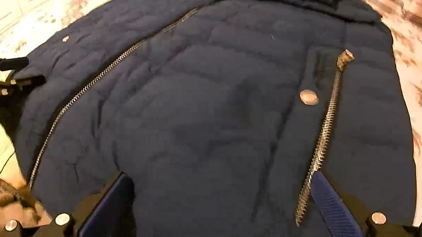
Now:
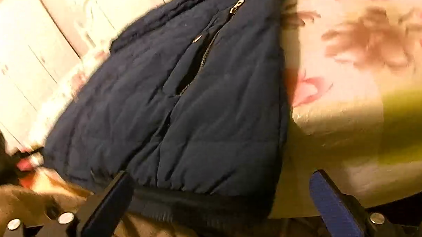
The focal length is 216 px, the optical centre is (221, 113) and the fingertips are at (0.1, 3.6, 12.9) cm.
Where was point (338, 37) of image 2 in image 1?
out of view
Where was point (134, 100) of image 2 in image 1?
[219, 182]
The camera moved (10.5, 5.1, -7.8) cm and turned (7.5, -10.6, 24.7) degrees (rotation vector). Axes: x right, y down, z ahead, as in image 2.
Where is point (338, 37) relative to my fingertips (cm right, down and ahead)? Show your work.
In image 1: out of view, so can't triangulate
Depth ≈ 12.9 cm
Right of the camera ≈ 8.2 cm
Down from the camera ≈ -5.4 cm
Offset = (right, down, depth) - fingertips = (8.2, -5.4, 12.9) - (0.1, 3.6, 12.9) = (8.1, -9.0, 0.0) cm
Between the fingers? no
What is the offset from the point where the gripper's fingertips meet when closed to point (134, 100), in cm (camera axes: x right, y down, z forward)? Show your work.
In image 1: (219, 182)
Lens distortion: small
Without the rotation = (219, 182) rotated by (-7.5, 10.6, -24.7) degrees = (297, 201)
Disparity in x = 297 - 134 = 163 px
Pixels from centre = 297 - 221 = 76 px
Depth = (focal length · move right - pixels from centre · move ahead) / disparity = (216 · 10.5 - 76 · (-7.8)) / 163 = (2268 - (-592.8)) / 163 = 2860.8 / 163 = 17.6 cm
Right of the camera ≈ -7.5 cm
Down from the camera ≈ -1.1 cm
Offset = (right, down, depth) - fingertips = (-7.5, -1.1, 17.6) - (0.1, 3.6, 12.9) = (-7.6, -4.7, 4.7) cm
Between the fingers? no
